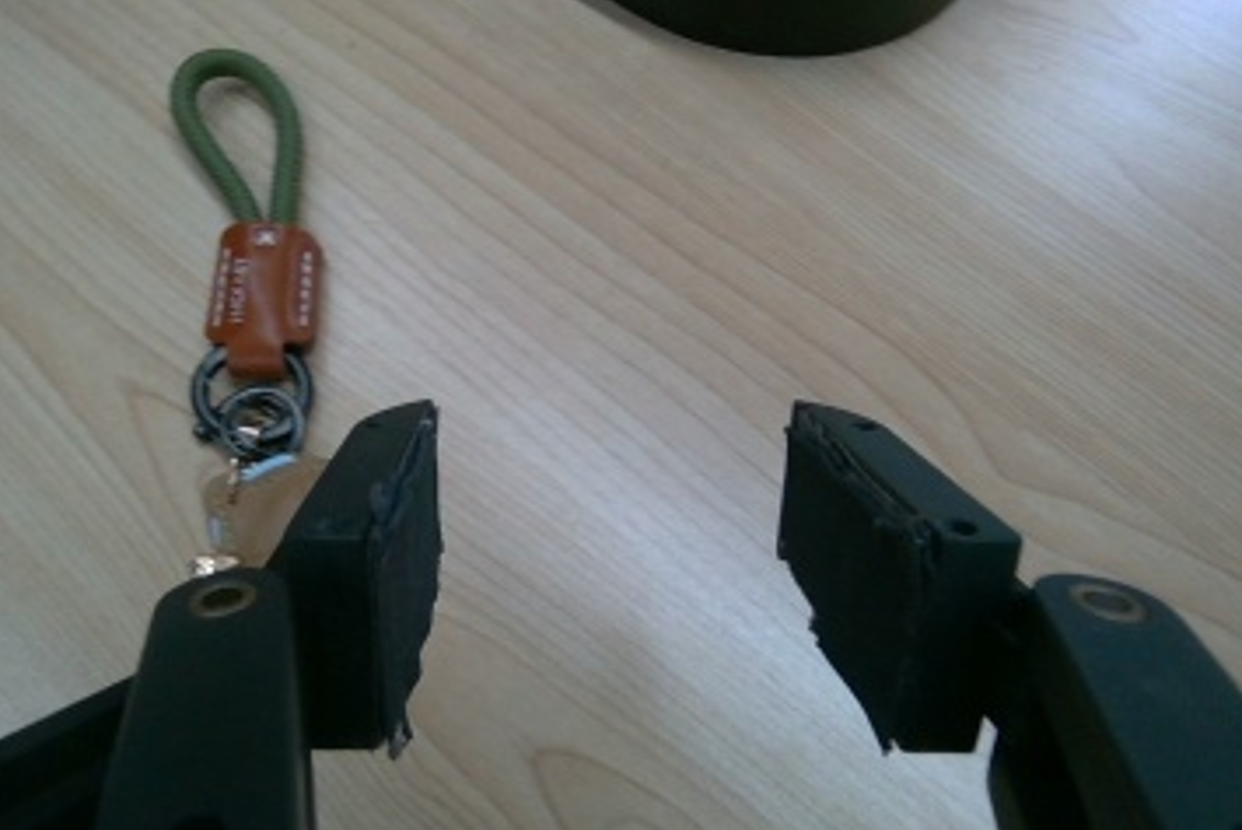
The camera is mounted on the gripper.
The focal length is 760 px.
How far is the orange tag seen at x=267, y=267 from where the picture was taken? 18.6 centimetres.
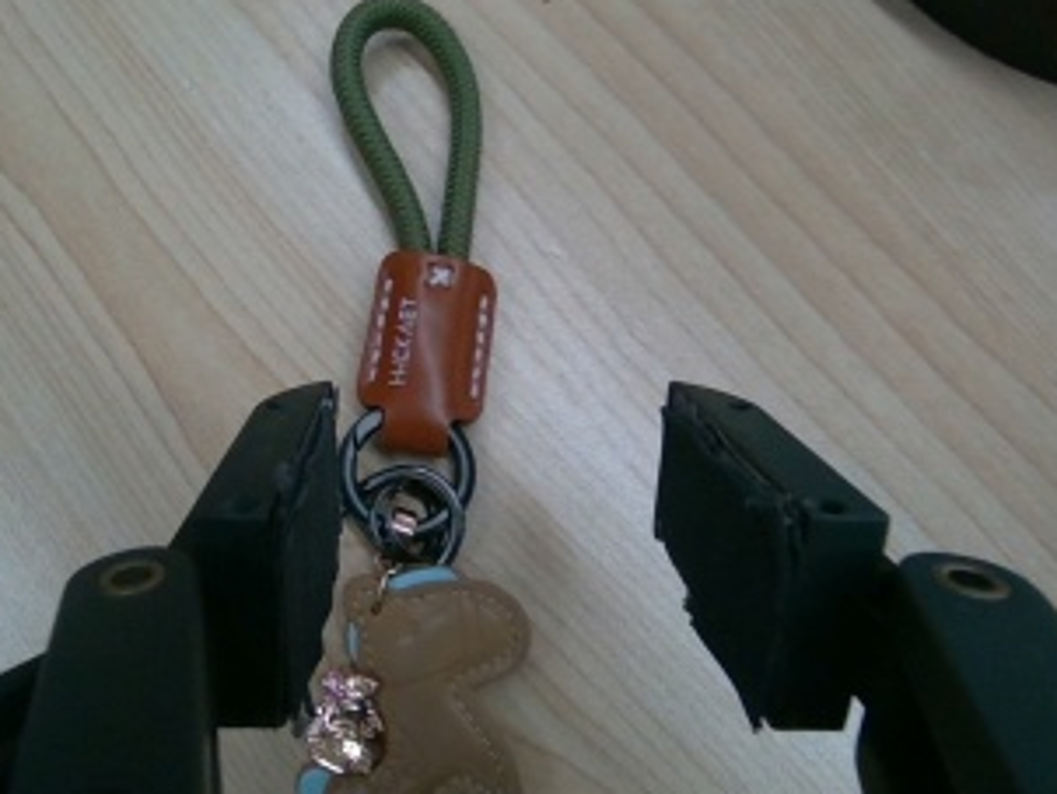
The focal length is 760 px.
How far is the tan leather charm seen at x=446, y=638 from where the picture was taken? 14.1 centimetres.
